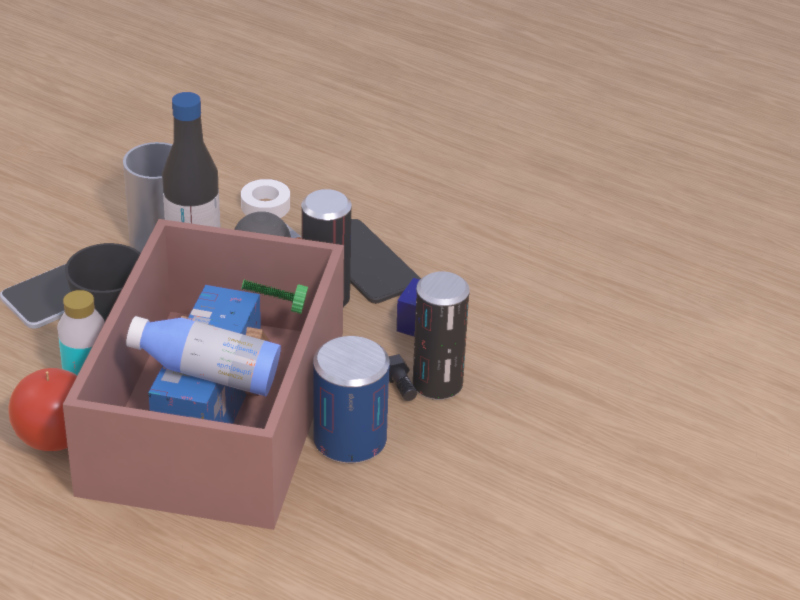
Depth ordering question: the bottle at 208,352 in front of the phone at 376,266 relative to the camera?
Answer:
yes
Can you tell how far the spot at 149,435 is from the camera?
Answer:
approximately 1.67 metres
Along the viewing direction, how far away is the can at 440,335?
Answer:
approximately 1.81 metres
Please determine how far apart the bottle at 208,352 and the phone at 376,266 are.
Answer:
approximately 0.37 metres
Which object lies further away from the lens, the spot at 416,527 or the spot at 380,276?
Answer:
the spot at 380,276
Which object has the greater depth, the spot at 285,362 or the spot at 255,431?
Answer:
the spot at 285,362
How far into the scene is the spot at 189,495, counting from the camera?
Answer:
approximately 1.71 metres
More than 0.8 metres between the camera and the spot at 477,525?
Answer:
yes
